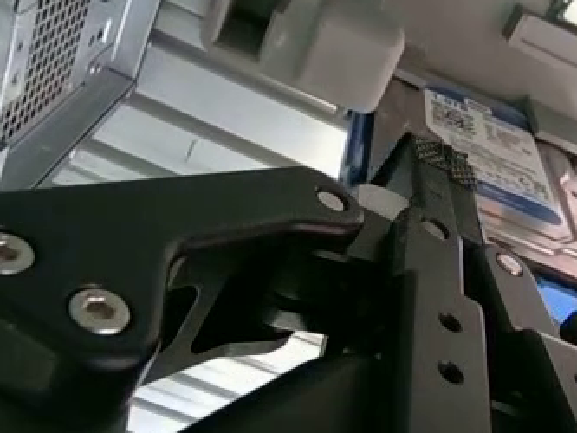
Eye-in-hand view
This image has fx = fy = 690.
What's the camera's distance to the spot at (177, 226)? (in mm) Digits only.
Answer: 92
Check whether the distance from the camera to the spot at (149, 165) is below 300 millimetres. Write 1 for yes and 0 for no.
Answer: 0
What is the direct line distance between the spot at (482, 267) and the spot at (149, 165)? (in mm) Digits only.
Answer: 323
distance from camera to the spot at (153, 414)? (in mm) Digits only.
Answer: 534
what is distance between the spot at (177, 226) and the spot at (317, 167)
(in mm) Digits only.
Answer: 315
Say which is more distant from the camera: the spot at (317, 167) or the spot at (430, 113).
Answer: spot at (317, 167)
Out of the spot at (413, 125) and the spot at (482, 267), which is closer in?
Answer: spot at (482, 267)
